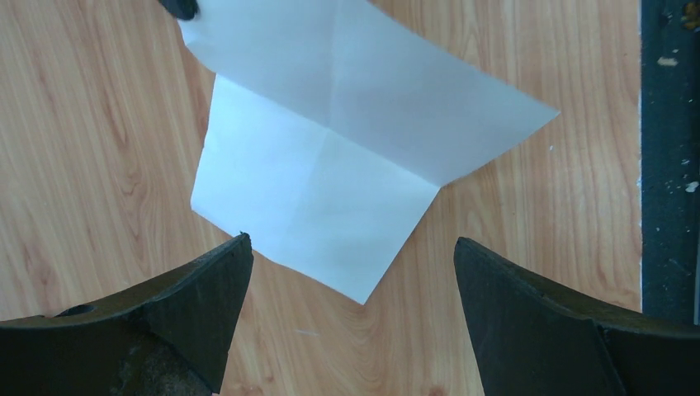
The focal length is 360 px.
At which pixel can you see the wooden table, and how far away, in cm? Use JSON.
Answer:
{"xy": [91, 148], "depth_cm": 31.8}

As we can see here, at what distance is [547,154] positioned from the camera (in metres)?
0.18

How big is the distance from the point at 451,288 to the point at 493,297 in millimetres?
117

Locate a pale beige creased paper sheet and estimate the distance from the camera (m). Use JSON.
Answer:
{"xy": [330, 157], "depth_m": 0.230}

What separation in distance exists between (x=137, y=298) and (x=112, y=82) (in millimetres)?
282

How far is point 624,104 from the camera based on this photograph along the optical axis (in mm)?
168

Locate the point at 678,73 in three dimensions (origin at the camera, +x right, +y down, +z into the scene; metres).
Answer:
(0.151, -0.060, 0.166)

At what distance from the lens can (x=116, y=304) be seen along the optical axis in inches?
3.10

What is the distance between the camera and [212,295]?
0.11m

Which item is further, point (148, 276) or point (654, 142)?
point (148, 276)

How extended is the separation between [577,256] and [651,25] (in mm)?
116

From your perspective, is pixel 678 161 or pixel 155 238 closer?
pixel 678 161

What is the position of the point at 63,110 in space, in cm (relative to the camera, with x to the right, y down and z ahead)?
(-26.6, -8.2, 32.0)

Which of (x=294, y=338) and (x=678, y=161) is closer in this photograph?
(x=678, y=161)

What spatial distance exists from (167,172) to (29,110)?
7.03 inches

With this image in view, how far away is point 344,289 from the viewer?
0.826ft

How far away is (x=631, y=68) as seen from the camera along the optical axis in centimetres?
16.4

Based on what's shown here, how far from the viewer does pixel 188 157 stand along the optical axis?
0.28 metres

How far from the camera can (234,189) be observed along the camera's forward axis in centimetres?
26.6
